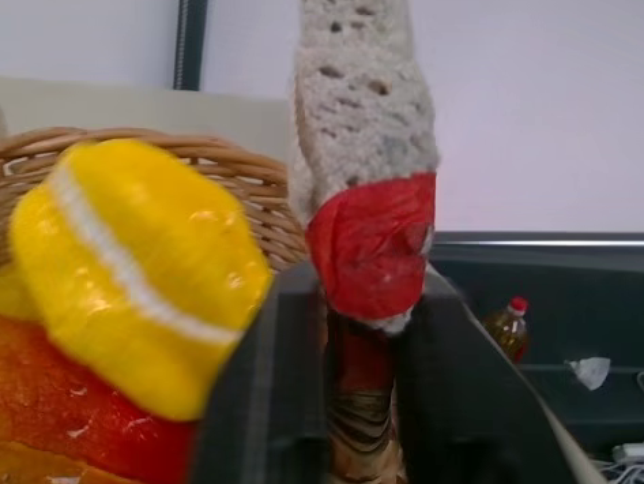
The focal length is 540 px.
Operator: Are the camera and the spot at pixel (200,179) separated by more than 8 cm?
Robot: yes
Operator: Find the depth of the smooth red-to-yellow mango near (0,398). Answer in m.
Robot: about 0.140 m
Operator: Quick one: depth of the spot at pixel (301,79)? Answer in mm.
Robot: about 65 mm
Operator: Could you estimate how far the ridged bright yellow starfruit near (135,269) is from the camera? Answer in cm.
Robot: about 14.7 cm
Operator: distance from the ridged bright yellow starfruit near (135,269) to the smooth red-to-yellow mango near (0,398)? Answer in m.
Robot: about 0.050 m
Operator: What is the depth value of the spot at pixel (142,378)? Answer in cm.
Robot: about 14.7 cm
